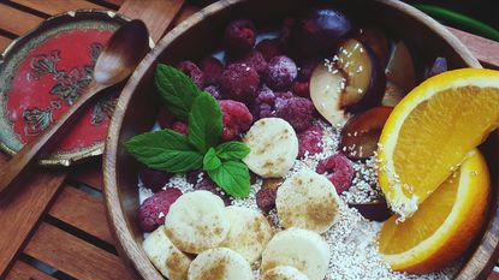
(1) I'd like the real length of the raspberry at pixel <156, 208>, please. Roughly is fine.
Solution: 2 cm.
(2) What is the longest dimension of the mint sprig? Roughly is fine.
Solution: 7 cm.
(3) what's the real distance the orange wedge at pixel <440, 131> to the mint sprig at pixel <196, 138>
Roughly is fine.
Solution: 11 cm.
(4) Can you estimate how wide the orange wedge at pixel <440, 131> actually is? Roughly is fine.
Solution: 4 cm.
